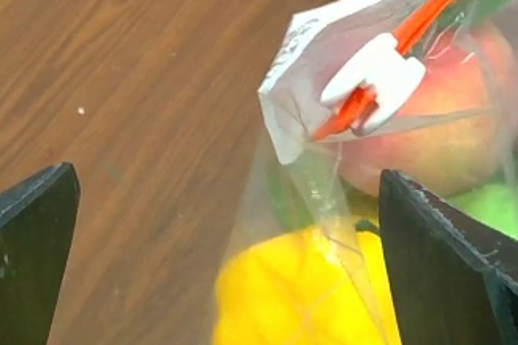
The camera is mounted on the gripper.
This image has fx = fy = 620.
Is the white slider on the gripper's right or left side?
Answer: The white slider? right.
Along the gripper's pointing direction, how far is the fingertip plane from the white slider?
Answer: That'd be 2.3 cm.
